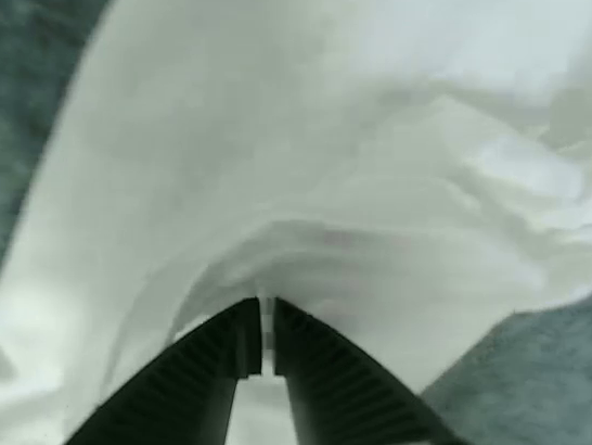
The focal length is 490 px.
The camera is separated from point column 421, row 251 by 5.9 inches.
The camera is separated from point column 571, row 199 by 5.5 inches.
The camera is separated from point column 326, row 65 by 4.2 inches.
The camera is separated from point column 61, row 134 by 4.3 inches.
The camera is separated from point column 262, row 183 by 5.3 inches.
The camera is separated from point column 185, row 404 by 4.2 inches.
